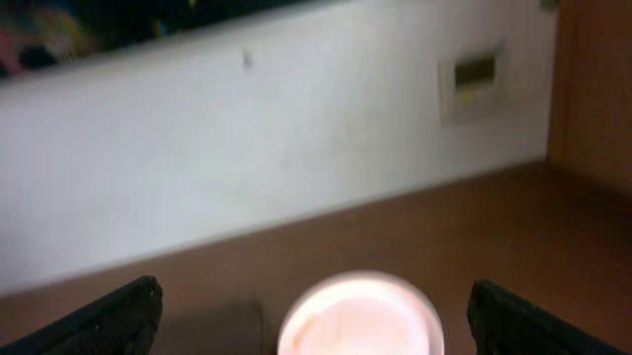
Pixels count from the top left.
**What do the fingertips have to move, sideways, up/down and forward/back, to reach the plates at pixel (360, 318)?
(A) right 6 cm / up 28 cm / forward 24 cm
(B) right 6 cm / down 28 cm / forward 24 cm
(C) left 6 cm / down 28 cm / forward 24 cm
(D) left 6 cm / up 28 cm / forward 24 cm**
B

